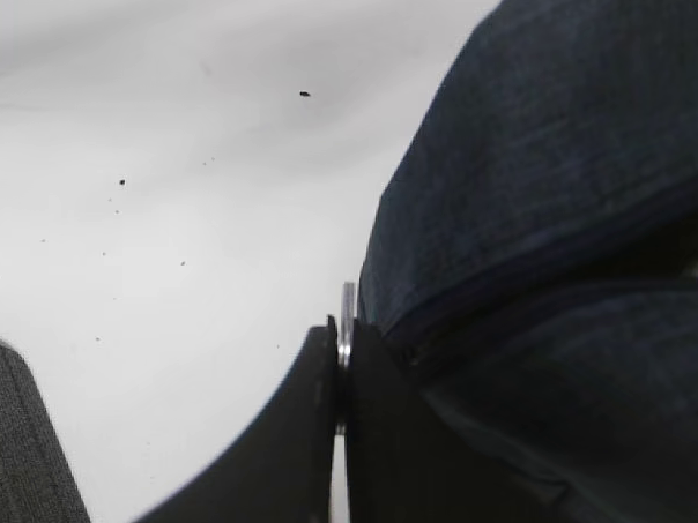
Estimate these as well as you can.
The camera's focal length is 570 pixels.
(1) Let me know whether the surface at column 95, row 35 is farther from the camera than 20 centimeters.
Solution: Yes
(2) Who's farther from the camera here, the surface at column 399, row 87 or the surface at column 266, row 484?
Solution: The surface at column 399, row 87
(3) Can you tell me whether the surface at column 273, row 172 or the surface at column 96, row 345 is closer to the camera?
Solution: The surface at column 96, row 345
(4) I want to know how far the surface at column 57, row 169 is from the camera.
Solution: 32.7 centimeters
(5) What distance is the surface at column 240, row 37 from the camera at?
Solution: 40.2 centimeters
